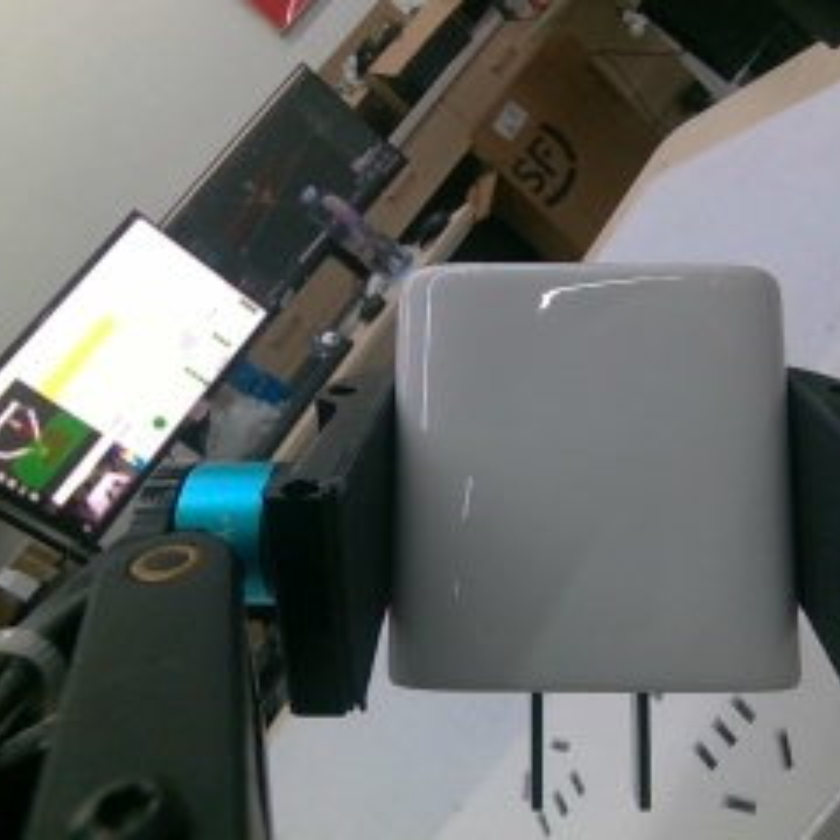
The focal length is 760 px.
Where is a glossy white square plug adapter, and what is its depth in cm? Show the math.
Pixel: (593, 561)
Edges: (594, 267), (594, 687)
Size in the image = 687 - 267 = 420 px
Physical size ~ 4.4 cm
Depth = focal length * physical size / size in the image = 760 * 4.4 / 420 = 8.0 cm
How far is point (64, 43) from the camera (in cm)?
269.6
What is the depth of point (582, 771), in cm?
18.5
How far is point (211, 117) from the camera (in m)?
2.875
